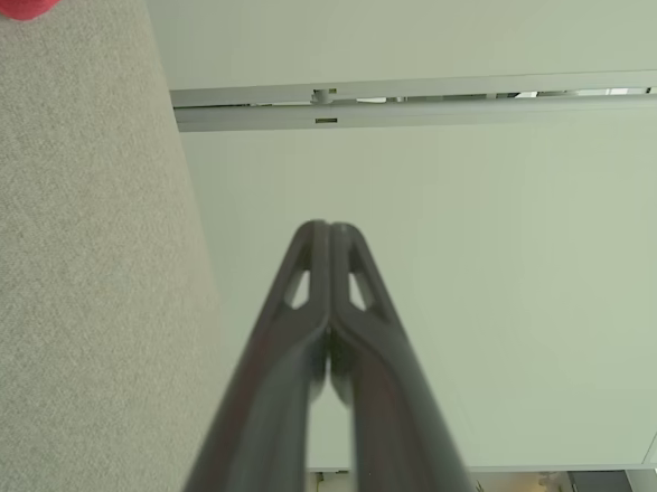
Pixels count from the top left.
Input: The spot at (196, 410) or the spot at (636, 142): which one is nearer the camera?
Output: The spot at (196, 410).
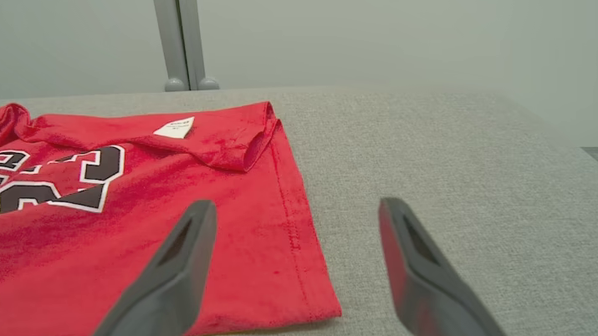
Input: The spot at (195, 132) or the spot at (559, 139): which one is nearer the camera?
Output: The spot at (195, 132).
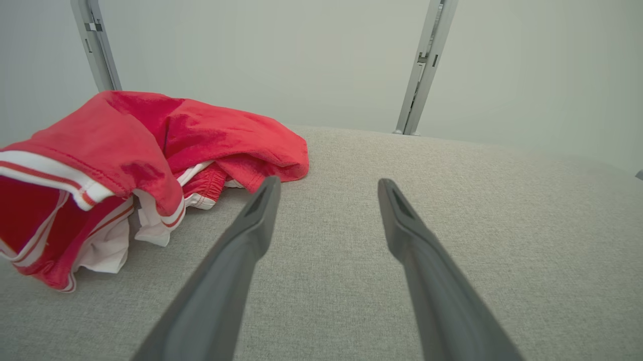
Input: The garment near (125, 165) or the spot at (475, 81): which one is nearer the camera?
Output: The garment near (125, 165).
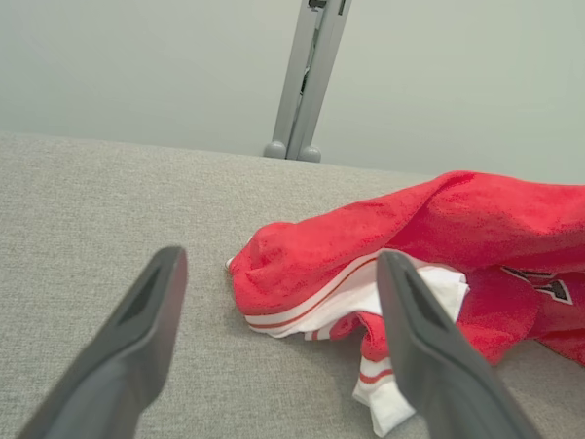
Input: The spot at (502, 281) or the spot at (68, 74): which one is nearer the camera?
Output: The spot at (502, 281).
